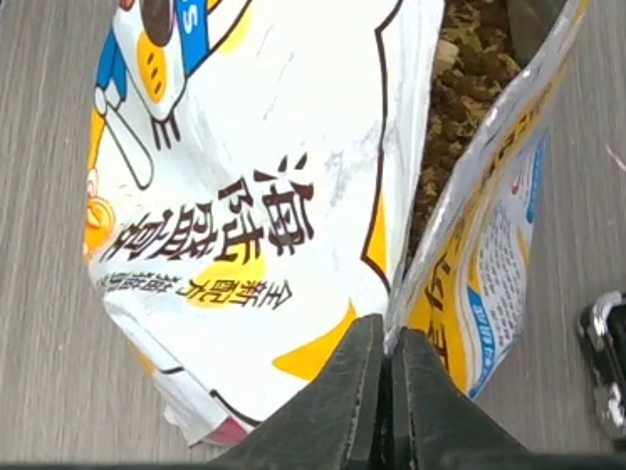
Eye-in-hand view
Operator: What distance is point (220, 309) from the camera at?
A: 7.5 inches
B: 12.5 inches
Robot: A
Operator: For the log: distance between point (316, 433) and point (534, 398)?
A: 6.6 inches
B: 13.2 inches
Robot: B
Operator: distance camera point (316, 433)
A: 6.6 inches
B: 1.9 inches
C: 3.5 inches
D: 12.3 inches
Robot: C
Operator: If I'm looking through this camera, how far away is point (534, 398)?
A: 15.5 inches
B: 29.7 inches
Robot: A
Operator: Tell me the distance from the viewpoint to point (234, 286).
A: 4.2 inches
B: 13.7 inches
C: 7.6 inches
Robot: C
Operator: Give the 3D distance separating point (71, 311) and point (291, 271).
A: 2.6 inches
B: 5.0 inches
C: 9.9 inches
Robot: C
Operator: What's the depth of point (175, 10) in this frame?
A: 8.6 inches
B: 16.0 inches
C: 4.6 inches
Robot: A
